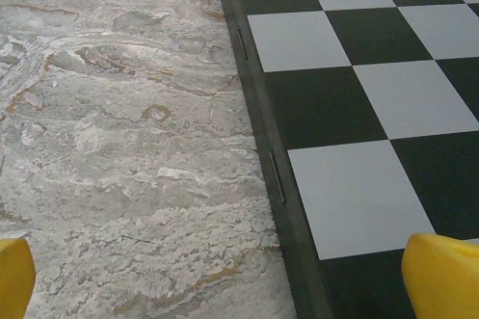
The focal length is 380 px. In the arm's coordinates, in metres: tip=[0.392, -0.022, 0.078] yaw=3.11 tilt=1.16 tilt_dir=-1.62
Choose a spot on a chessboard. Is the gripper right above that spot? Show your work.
Chessboard: at (368, 26)
Spot straight below the gripper: (214, 316)
Offset right in the image ≈ 0.076 m
Offset up in the image ≈ 0.117 m
Image right, in the arm's axes = (cos(yaw), sin(yaw)) = (cos(3.11), sin(3.11)) = (-1.000, 0.032)
Image up, in the arm's axes = (-sin(yaw), cos(yaw)) = (-0.032, -1.000)
Move = offset right × image right + offset up × image up = 0.076 × (-1.000, 0.032) + 0.117 × (-0.032, -1.000) = (-0.080, -0.115) m
Target = tip + move = (0.392, -0.022) + (-0.080, -0.115) = (0.312, -0.137) m
Length of the move = √((-0.080)² + (-0.115)²) = 0.140 m
Lined up (within 0.02 m)? 0.140 ≥ 0.02, so no
